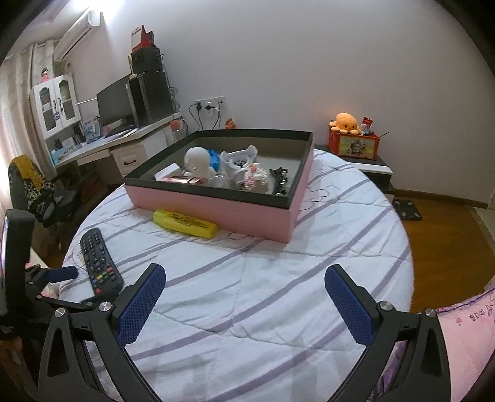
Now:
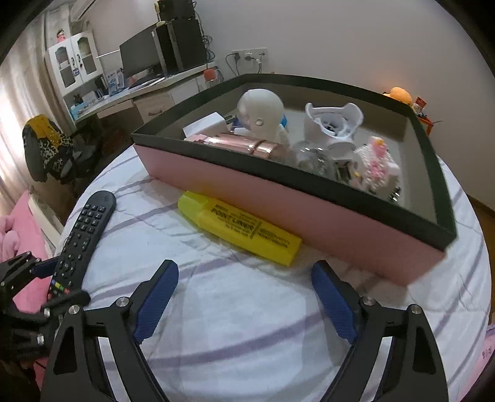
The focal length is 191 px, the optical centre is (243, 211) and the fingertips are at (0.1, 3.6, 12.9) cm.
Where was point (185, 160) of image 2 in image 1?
[156, 191]
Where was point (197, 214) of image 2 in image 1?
[163, 219]
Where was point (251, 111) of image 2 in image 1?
[190, 161]
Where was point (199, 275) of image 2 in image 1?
[164, 248]
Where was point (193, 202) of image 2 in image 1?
[161, 214]
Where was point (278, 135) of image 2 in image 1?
[209, 173]
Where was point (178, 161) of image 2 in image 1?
[152, 192]
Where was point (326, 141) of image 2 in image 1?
[234, 172]
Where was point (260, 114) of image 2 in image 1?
[195, 163]
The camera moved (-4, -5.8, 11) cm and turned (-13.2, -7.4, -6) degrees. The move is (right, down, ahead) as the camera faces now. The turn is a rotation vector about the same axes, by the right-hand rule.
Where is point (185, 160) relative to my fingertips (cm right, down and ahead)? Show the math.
Match in image 1: (156, 191)
Lens distortion: too large to triangulate
Estimated depth ≈ 13.6 cm
Right of the camera ≈ -4.4 cm
Down from the camera ≈ -3.9 cm
From the fingertips = (right, down, depth) - fingertips = (-4.4, -3.9, 13.6) - (0.1, 3.6, 12.9) = (-4.5, -7.5, 0.7) cm
Between the fingers? no
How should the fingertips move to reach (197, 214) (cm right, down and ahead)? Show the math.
Match in image 1: (163, 219)
Lens distortion: small
With the camera's turn undone = (163, 219) rotated by (13.2, 7.4, 6) degrees = (191, 168)
Parallax in y = 168 - 214 = -46 px
Pixels from centre = 168 - 211 = -43 px
Depth = (focal length · move down - pixels from centre · move ahead) / parallax = (191 · (-5.8) - (-43) · 11) / (-46) = (-1107.8 - (-473)) / (-46) = -634.8 / (-46) = 13.8 cm
Right of the camera = (x - centre x) · depth / focal length = (197 - 243) · 13.8 / 191 = -3.3 cm
Down from the camera = (y - centre y) · depth / focal length = (214 - 211) · 13.8 / 191 = 0.2 cm
From the fingertips = (right, down, depth) - fingertips = (-3.3, 0.2, 13.8) - (0.1, 3.6, 12.9) = (-3.4, -3.4, 0.9) cm
Between the fingers? no
